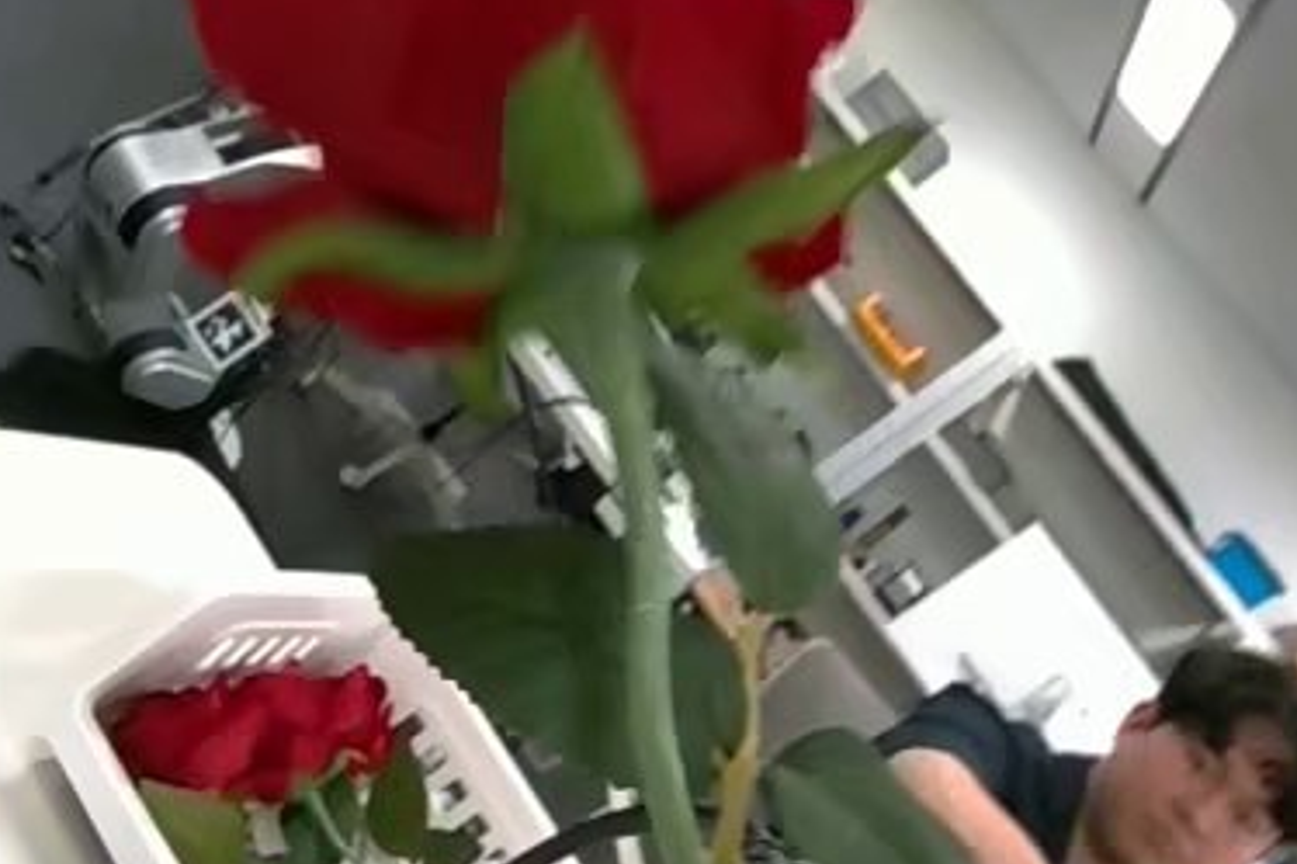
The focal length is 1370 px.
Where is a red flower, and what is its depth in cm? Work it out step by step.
Location: (268, 740)
Opposite edges: (250, 679), (259, 796)
Span in pixels = √((259 - 250)² + (796 - 679)²) = 117 px
True span ≈ 6.1 cm
Distance from the camera = focal length × true span / span in pixels = 1370 × 6.1 / 117 = 71.4 cm
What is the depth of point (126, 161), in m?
1.951
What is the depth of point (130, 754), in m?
0.653
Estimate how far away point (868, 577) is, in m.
5.437
